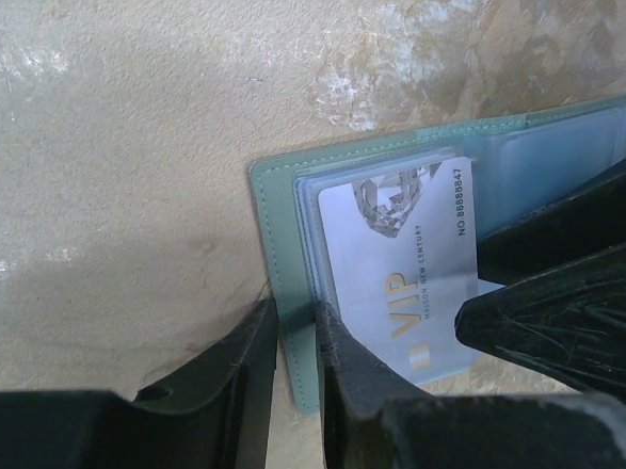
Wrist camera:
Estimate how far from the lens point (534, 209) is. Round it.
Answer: About 16 centimeters from the camera.
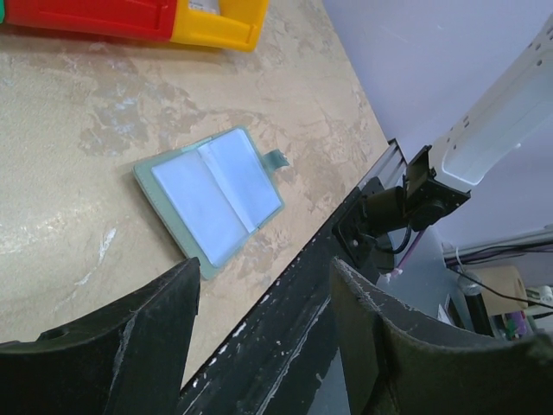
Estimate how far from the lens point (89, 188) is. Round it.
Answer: About 23 centimeters from the camera.
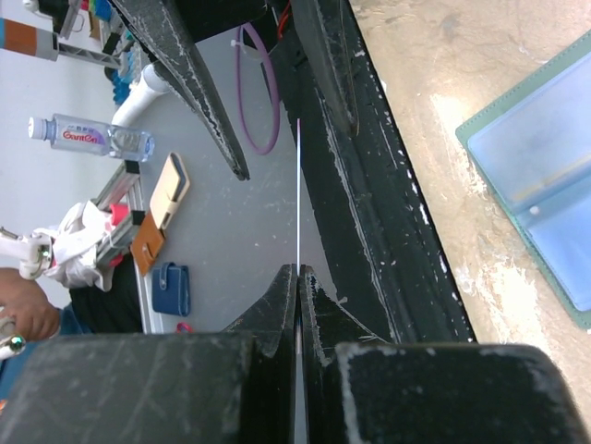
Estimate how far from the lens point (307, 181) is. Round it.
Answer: About 38 centimeters from the camera.
